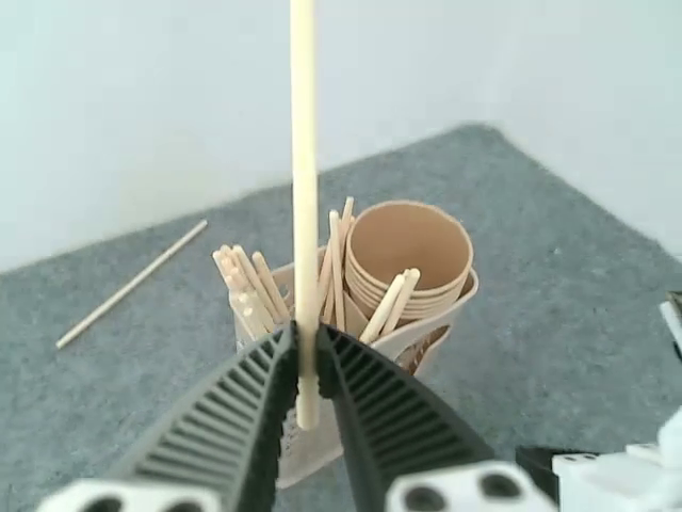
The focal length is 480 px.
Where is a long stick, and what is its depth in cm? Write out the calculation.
Pixel: (112, 301)
Endpoints: (56, 347), (207, 222)
Apparent size = sqrt((207 - 56)^2 + (347 - 222)^2) = 196 px
Actual size ≈ 19.4 cm
Depth = focal length * actual size / apparent size = 480 * 19.4 / 196 = 47.5 cm
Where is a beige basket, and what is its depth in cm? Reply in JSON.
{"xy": [412, 344], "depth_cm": 30.2}
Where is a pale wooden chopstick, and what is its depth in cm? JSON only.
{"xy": [410, 274], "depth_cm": 24.7}
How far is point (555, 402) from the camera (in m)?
0.44
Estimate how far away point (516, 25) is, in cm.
67.9
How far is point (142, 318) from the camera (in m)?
0.44
